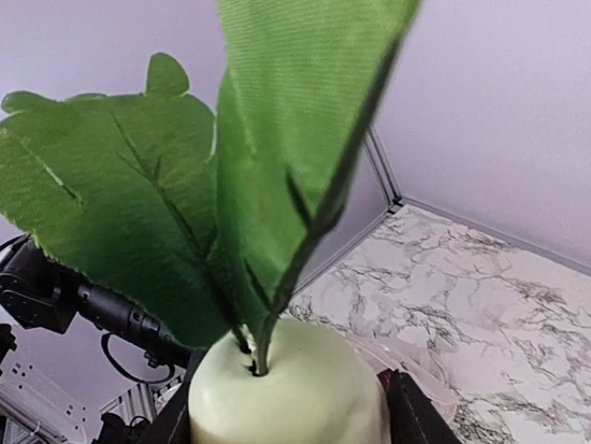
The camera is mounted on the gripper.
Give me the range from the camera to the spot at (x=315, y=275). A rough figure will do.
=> 779 mm
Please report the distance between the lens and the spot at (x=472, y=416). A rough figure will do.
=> 398 mm
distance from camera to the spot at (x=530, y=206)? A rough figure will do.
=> 532 mm
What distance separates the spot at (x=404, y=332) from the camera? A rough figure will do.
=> 559 mm
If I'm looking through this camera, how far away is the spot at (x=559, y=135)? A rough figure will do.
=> 407 mm
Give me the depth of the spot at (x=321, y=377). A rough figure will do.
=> 76 mm
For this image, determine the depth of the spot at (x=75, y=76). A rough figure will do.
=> 514 mm
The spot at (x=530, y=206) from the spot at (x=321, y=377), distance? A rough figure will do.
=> 599 mm
